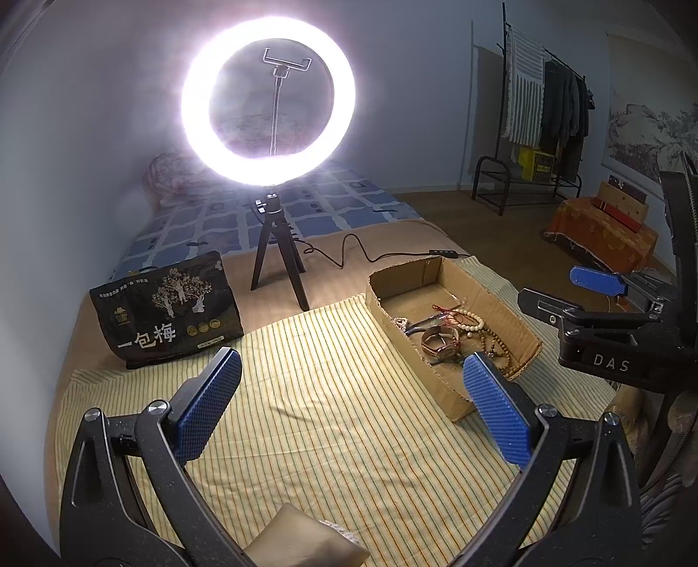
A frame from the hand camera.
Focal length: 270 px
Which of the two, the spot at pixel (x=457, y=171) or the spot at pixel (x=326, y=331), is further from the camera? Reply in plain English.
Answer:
Of the spot at pixel (x=457, y=171) and the spot at pixel (x=326, y=331), the more remote from the camera is the spot at pixel (x=457, y=171).
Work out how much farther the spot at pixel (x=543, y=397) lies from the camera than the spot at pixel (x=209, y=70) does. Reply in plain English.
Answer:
Along the depth axis, the spot at pixel (x=543, y=397) lies beyond the spot at pixel (x=209, y=70) by 62 millimeters.
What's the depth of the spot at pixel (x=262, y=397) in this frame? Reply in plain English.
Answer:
The distance between the lens and the spot at pixel (x=262, y=397) is 319 millimeters.
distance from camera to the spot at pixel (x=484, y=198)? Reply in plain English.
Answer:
Measured from the camera, the spot at pixel (x=484, y=198) is 1850 millimeters away.
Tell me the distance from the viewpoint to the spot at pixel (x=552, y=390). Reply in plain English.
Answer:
The depth of the spot at pixel (x=552, y=390) is 299 millimeters.
